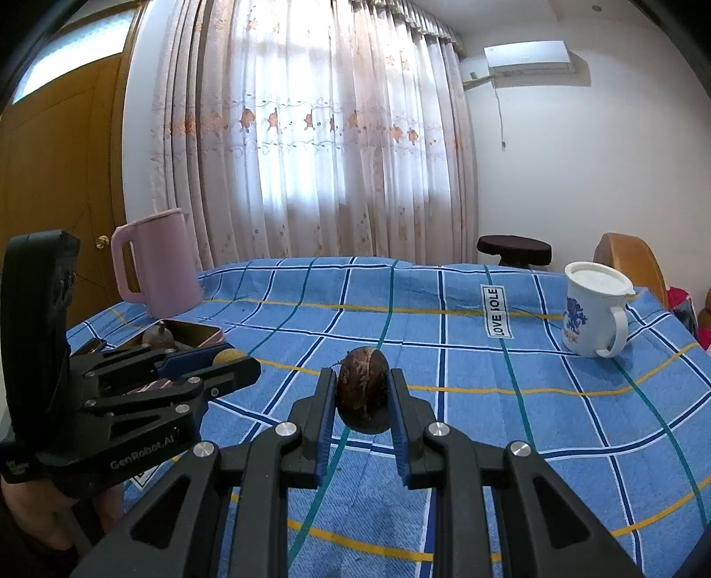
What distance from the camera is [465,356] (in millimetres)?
287

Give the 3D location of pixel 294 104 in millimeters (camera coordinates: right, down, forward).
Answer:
(-323, -1024, 1085)

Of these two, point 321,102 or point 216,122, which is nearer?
point 216,122

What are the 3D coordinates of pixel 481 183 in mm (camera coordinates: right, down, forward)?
(1130, -1125, 2155)

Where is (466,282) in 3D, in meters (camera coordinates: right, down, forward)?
(0.160, -0.034, 0.381)

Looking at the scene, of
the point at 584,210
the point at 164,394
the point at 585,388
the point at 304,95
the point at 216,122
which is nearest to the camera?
the point at 164,394

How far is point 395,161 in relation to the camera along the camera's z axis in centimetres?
155.8

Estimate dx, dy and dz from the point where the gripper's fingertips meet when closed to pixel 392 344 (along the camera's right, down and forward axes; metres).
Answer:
(0.040, 0.010, 0.197)

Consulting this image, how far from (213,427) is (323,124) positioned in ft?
4.819

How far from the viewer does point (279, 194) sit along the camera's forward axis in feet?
3.945

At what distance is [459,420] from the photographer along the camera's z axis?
201 millimetres

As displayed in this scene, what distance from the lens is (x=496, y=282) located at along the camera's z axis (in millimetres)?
369

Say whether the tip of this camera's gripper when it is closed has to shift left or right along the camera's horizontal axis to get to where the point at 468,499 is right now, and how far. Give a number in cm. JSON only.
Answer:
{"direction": "right", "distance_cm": 2.5}

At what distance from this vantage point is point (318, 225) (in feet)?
4.433

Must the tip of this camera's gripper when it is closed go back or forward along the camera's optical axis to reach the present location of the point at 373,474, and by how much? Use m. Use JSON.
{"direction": "forward", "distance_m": 0.036}

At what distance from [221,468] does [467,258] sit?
2495 millimetres

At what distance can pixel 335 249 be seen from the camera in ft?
4.828

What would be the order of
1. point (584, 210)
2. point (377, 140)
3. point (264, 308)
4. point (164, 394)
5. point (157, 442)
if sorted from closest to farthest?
point (157, 442) → point (164, 394) → point (264, 308) → point (377, 140) → point (584, 210)

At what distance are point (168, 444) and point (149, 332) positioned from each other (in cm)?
30.6

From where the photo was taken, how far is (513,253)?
5.585 ft

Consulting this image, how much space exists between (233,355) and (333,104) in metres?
1.552

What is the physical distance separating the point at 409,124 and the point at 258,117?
1061 millimetres

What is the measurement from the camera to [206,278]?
1.905 feet

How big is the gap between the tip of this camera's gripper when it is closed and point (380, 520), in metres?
0.097

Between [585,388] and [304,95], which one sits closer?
[585,388]

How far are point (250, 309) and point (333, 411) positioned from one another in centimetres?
40.5

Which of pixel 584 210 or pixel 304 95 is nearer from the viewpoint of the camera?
pixel 304 95
